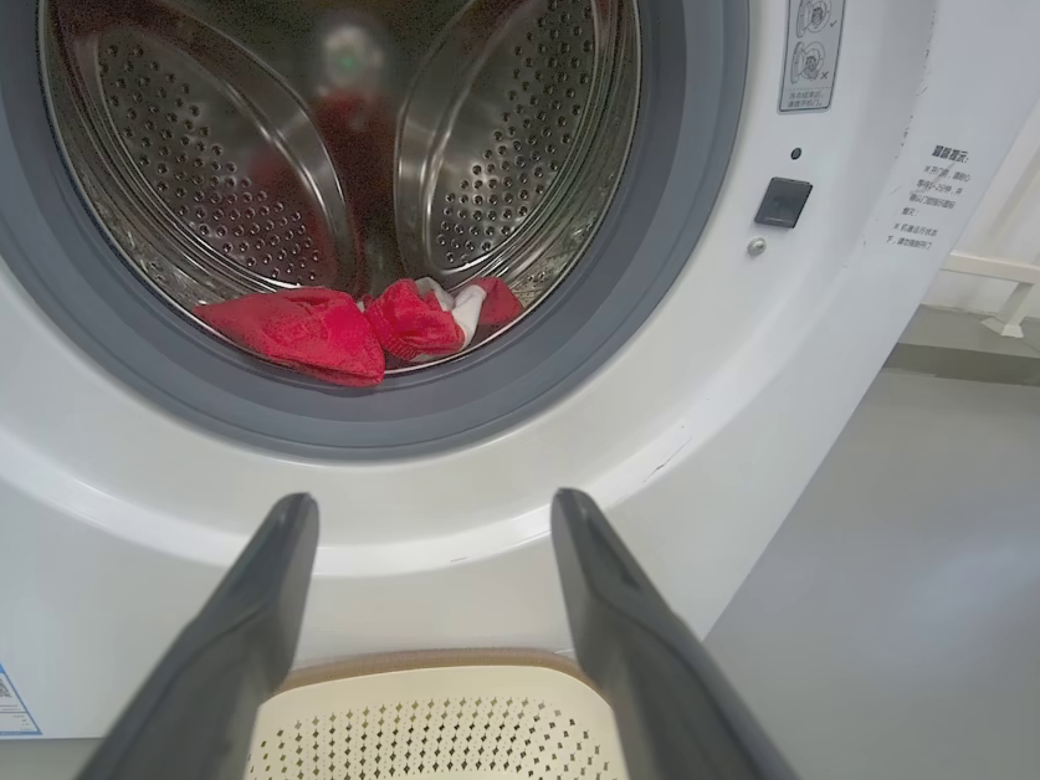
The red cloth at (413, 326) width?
4.3cm.

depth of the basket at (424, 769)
49.5cm.

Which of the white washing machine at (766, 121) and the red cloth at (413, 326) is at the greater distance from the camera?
The red cloth.

